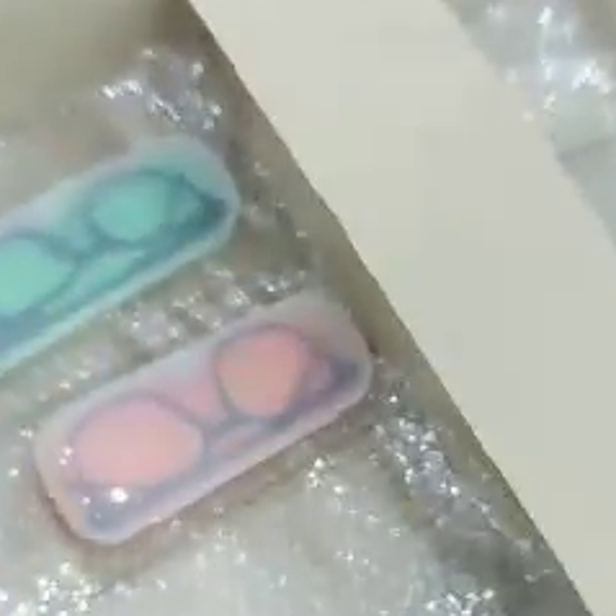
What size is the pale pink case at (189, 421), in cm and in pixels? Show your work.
Real size: about 16.5 cm
Edges: (51, 496), (358, 332)
Size in the image = sqrt((358 - 51)^2 + (496 - 332)^2) = 348 px
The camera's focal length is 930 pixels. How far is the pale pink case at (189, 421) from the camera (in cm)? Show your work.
Depth = focal length * real size / size in the image = 930 * 16.5 / 348 = 44.1 cm
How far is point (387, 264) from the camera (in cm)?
39.4
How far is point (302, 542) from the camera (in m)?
0.43
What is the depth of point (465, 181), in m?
0.41
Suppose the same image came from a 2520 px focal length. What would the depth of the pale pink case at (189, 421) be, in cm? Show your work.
Depth = focal length * real size / size in the image = 2520 * 16.5 / 348 = 119.5 cm
